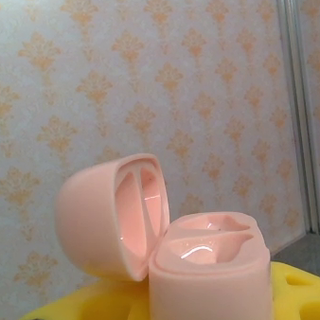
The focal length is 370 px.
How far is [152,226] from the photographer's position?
0.265 feet

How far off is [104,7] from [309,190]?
24.46 inches

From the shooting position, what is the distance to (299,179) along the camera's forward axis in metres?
0.889

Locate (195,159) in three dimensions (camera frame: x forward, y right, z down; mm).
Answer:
(718, 70, -1)

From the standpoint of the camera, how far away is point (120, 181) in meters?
0.074

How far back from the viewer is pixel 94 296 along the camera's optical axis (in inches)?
2.90

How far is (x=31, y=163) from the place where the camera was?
563 millimetres

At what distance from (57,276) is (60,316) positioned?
1.831ft

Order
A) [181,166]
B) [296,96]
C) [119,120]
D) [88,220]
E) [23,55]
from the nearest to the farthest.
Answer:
[88,220] < [23,55] < [119,120] < [181,166] < [296,96]

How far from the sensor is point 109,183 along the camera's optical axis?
0.221 ft

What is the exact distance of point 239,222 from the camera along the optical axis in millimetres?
78

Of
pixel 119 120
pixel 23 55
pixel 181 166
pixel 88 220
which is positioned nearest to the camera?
pixel 88 220

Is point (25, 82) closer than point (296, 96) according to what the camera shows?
Yes

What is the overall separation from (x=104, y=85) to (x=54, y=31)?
107 millimetres

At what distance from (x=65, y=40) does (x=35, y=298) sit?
0.383 meters

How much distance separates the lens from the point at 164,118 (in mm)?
677

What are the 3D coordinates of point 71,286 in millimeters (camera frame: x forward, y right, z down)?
(602, -133, 193)

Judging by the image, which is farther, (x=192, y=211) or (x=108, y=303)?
(x=192, y=211)

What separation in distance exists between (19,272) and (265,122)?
56.1cm

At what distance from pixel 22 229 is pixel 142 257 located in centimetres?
53.1

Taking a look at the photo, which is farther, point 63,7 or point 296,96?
point 296,96

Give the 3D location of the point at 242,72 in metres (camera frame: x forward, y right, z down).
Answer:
(0.773, 0.175, -0.187)

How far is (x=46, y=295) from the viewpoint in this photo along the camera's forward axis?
0.581m
